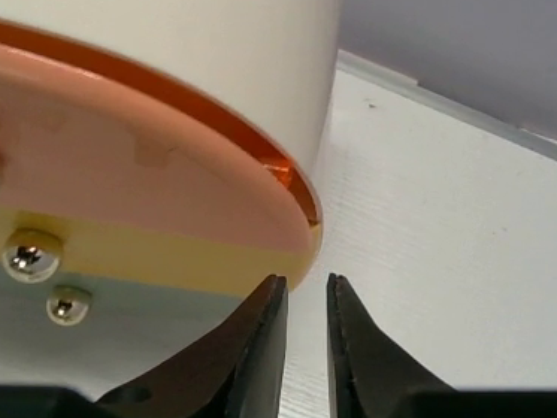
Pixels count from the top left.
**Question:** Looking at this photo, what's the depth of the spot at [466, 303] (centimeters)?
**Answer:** The depth is 40.4 centimeters.

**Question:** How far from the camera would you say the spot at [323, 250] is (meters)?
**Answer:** 0.411 meters or so.

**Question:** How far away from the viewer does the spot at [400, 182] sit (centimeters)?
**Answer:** The spot at [400, 182] sits about 44.1 centimeters away.

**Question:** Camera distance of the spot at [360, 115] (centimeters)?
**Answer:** Estimated at 46.4 centimeters.

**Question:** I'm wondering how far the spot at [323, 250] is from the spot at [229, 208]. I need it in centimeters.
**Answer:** Straight line: 22.4 centimeters.

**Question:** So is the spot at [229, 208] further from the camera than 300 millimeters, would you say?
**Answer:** Nope

